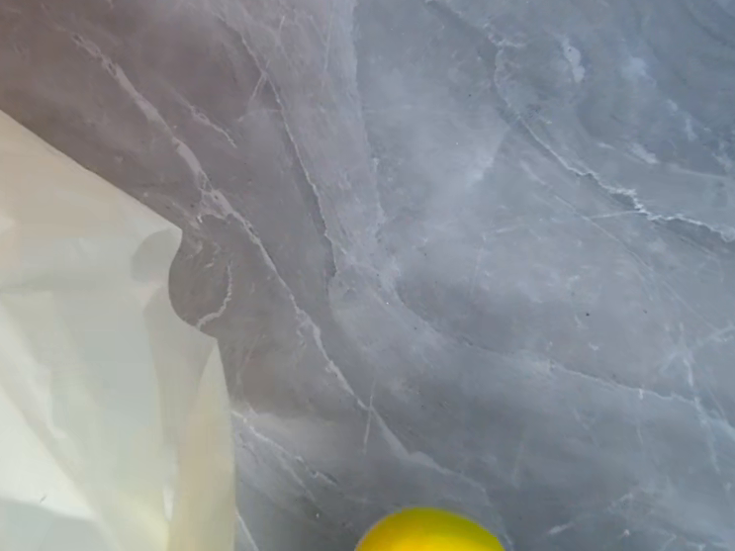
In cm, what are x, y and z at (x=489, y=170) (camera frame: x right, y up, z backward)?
(5.9, 5.0, -33.7)

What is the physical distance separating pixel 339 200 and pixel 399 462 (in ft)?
0.396

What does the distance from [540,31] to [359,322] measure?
0.566ft

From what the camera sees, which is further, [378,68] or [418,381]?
[378,68]

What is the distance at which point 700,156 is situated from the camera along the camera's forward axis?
337mm

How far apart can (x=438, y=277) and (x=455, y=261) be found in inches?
0.43

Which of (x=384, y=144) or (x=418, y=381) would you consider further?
(x=384, y=144)

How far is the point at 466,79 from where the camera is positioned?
1.138ft

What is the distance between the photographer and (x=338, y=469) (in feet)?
1.010

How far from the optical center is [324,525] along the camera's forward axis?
303 millimetres

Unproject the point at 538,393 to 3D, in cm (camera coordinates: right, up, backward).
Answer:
(7.6, -5.0, -31.5)

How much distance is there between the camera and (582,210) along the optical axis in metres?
0.332

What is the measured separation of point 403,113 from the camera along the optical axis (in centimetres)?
34.4

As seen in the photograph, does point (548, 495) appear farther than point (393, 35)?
No

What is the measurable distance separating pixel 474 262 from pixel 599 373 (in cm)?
7.3

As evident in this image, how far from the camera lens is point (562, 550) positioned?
301mm

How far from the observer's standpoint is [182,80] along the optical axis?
349mm

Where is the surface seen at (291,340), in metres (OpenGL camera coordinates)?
(-0.038, -0.029, -0.320)

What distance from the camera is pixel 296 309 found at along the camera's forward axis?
323mm

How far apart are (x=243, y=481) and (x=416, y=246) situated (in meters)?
0.132

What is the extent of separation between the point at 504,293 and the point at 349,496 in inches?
4.47
